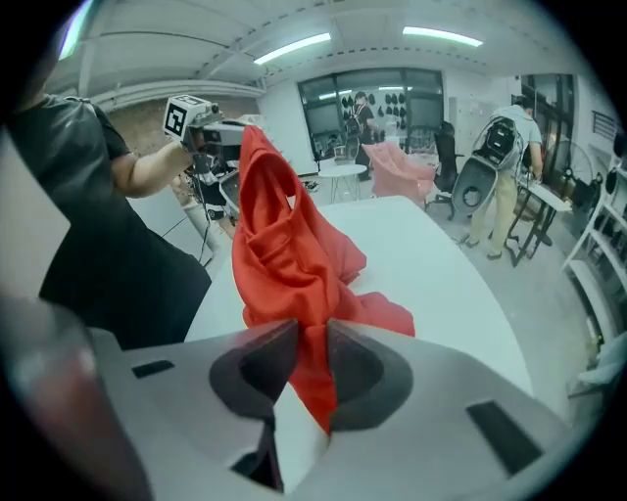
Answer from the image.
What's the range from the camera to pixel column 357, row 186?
About 2719 mm from the camera.
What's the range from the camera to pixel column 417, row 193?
About 1230 mm from the camera.
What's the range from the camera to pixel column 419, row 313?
About 191 mm from the camera.
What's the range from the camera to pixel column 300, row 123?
About 3225 mm from the camera.
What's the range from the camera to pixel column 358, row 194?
About 2408 mm from the camera.
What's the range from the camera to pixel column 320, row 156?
About 3774 mm from the camera.
